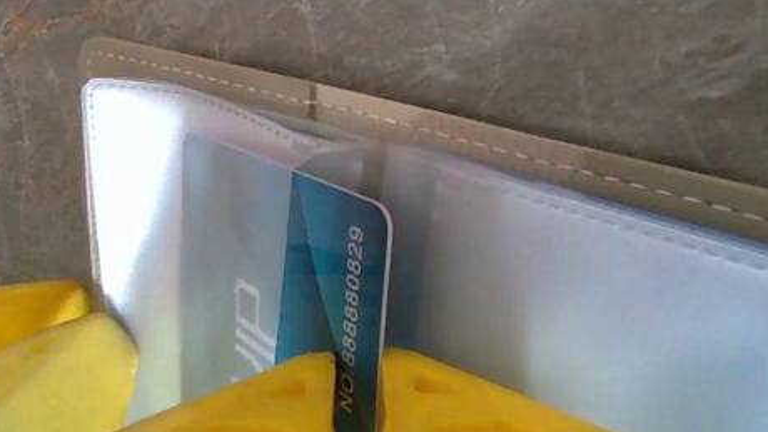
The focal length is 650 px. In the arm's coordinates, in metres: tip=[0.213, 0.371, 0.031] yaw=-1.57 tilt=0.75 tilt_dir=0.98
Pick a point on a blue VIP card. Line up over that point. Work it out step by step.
Blue VIP card: at (341, 262)
Where the gripper would land: (363, 383)
Gap right in the picture ≈ -0.002 m
Gap up in the picture ≈ 0.018 m
Picture right, in the arm's axes = (cos(yaw), sin(yaw)) = (cos(-1.57), sin(-1.57)) = (0.001, -1.000)
Picture up, in the arm's axes = (-sin(yaw), cos(yaw)) = (1.000, 0.001)
Move = gap right × picture right + gap up × picture up = -0.002 × (0.001, -1.000) + 0.018 × (1.000, 0.001) = (0.018, 0.002) m
Target = tip + move = (0.213, 0.371) + (0.018, 0.002) = (0.231, 0.373) m
Distance to move = √(0.018² + 0.002²) = 0.018 m
Lined up already (within 0.02 m)? 0.018 < 0.02, so yes
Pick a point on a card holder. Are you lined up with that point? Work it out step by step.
Card holder: at (571, 174)
Where the gripper would land: (363, 383)
Gap right in the picture ≈ 0.024 m
Gap up in the picture ≈ 0.031 m
Picture right, in the arm's axes = (cos(yaw), sin(yaw)) = (cos(-1.57), sin(-1.57)) = (0.001, -1.000)
Picture up, in the arm's axes = (-sin(yaw), cos(yaw)) = (1.000, 0.001)
Move = gap right × picture right + gap up × picture up = 0.024 × (0.001, -1.000) + 0.031 × (1.000, 0.001) = (0.031, -0.024) m
Target = tip + move = (0.213, 0.371) + (0.031, -0.024) = (0.244, 0.347) m
Distance to move = √(0.031² + (-0.024)²) = 0.039 m
Lined up (within 0.02 m)? 0.039 ≥ 0.02, so no
